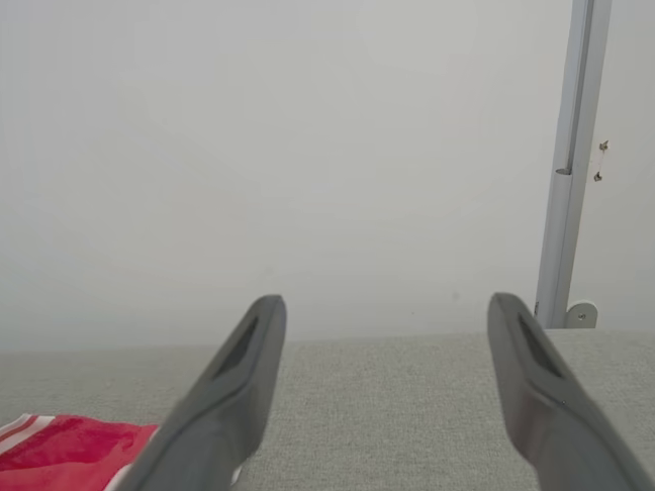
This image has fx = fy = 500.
<question>Does the spot at (366, 102) appear closer to the camera than the spot at (417, 482) in this picture? Reply YES or NO.</question>
<answer>NO</answer>
<question>How far is the spot at (417, 482) away from the spot at (381, 40)? [millimeters]</question>
<answer>402 millimetres</answer>
<question>Who's farther from the camera here, the spot at (493, 82) or the spot at (532, 337)?</question>
<answer>the spot at (493, 82)</answer>
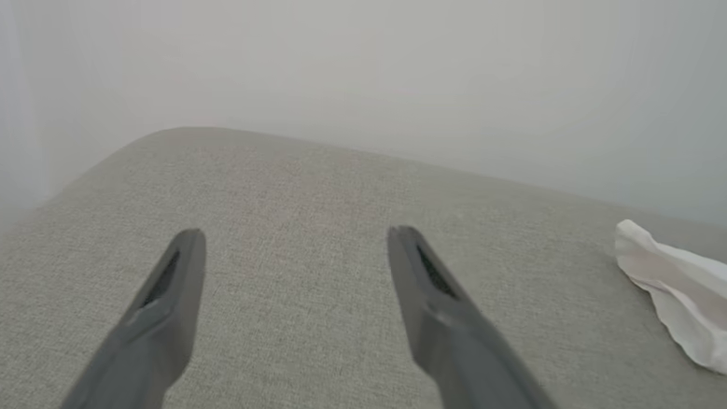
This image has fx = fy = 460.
<question>Does the spot at (597, 148) appear closer to the camera than the spot at (460, 358) in this picture? Reply YES or NO.</question>
<answer>NO</answer>
<question>How far is the spot at (246, 408) away from the spot at (393, 83)? [millimeters]</question>
<answer>439 millimetres</answer>
